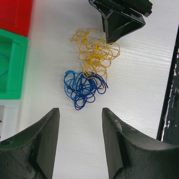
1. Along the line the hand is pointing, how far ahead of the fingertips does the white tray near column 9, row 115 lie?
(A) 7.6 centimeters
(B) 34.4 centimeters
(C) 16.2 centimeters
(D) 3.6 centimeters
A
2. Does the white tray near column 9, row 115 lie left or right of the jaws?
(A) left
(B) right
A
